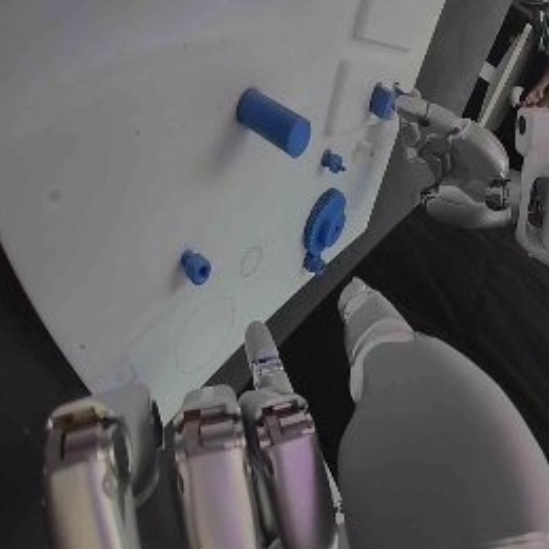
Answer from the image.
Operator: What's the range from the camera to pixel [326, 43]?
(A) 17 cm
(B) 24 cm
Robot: A
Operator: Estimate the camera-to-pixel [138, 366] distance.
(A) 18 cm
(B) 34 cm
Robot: A
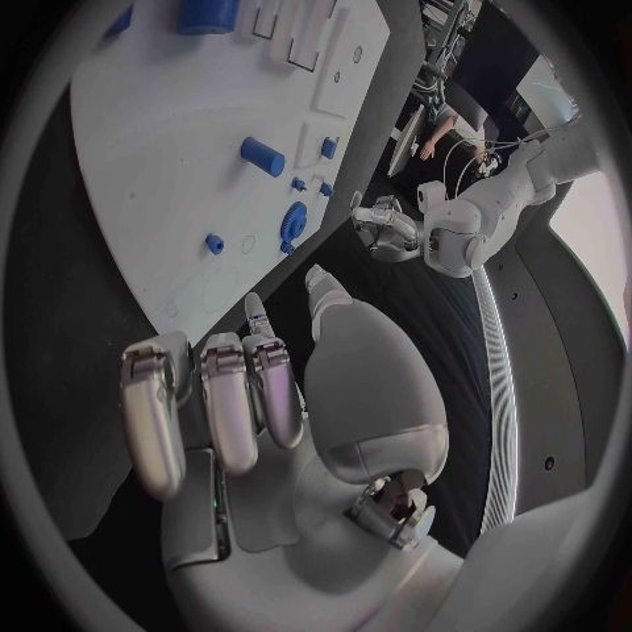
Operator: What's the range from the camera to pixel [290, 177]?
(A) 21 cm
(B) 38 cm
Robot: A
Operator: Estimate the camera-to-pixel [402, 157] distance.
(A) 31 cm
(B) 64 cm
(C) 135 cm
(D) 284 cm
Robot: C
